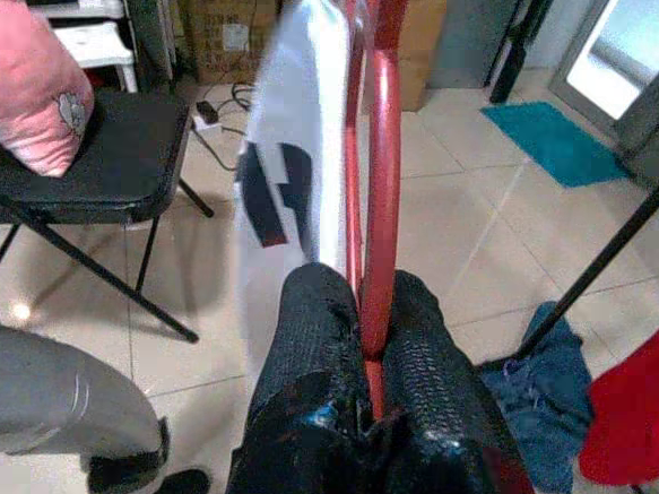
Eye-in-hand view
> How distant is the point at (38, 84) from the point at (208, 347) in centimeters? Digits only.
60.7
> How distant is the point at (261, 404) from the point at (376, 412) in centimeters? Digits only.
1.7
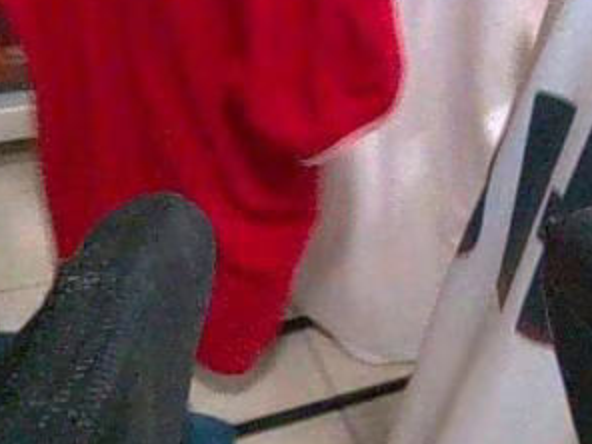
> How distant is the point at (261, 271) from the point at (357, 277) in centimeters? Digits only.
26.8
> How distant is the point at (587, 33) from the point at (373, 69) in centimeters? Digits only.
24.9
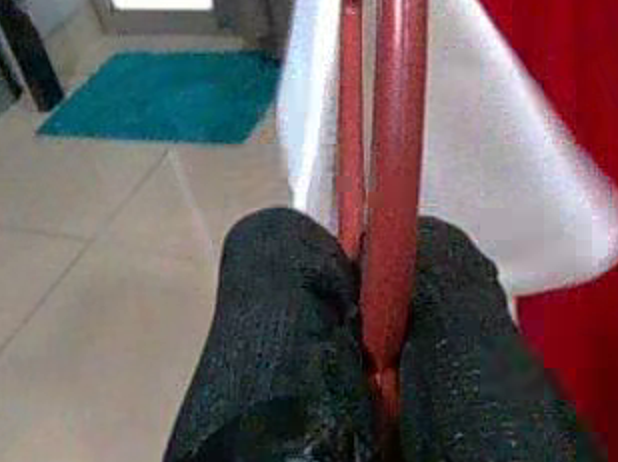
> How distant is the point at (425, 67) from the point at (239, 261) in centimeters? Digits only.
2.7
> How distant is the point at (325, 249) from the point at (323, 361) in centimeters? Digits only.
1.8
